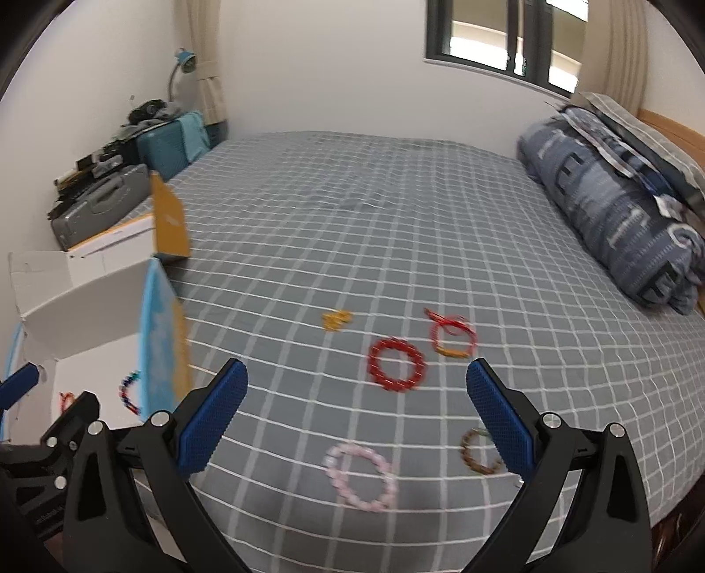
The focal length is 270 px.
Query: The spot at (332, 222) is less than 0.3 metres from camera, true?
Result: No
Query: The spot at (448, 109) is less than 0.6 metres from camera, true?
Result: No
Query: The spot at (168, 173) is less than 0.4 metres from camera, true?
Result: No
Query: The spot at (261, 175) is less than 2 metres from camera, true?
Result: Yes
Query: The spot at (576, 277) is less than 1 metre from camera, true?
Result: Yes
